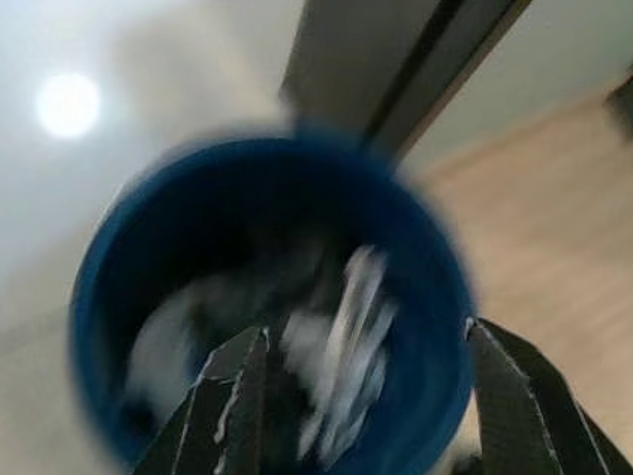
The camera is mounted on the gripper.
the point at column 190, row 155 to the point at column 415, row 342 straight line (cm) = 23.8
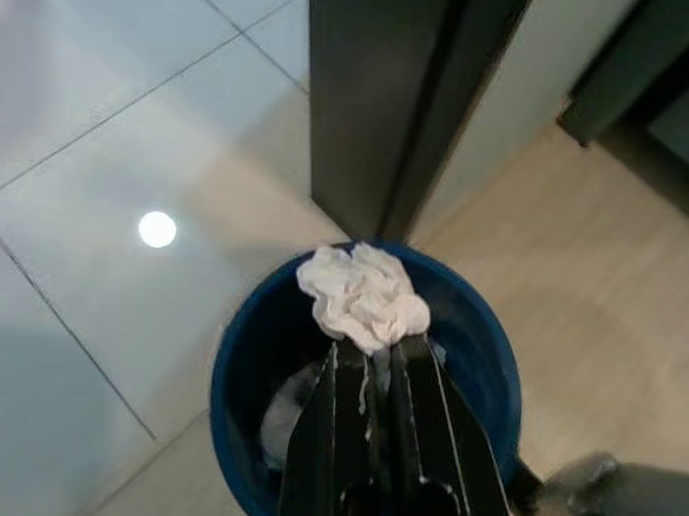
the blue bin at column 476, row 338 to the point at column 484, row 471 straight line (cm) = 38.8
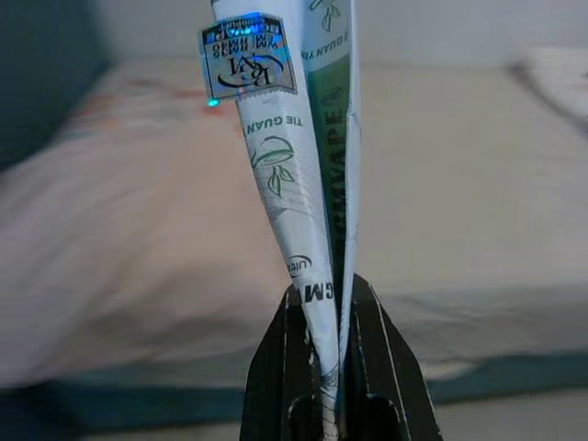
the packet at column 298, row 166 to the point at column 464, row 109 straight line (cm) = 96.5
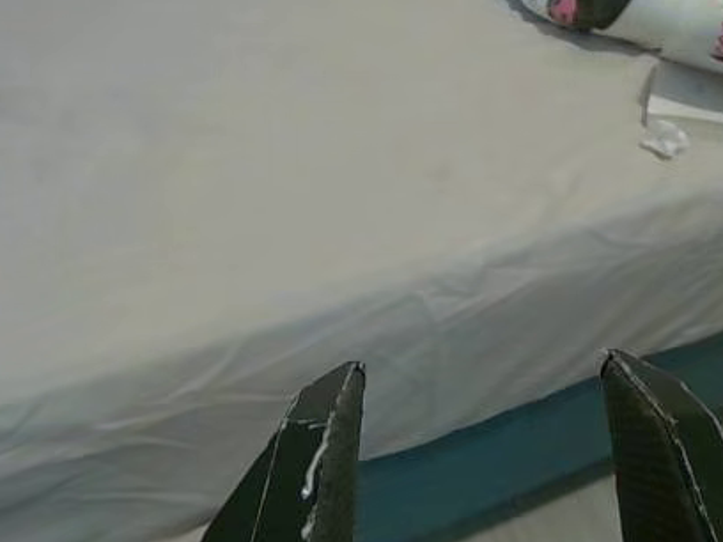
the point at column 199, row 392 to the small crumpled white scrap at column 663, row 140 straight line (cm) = 45.1
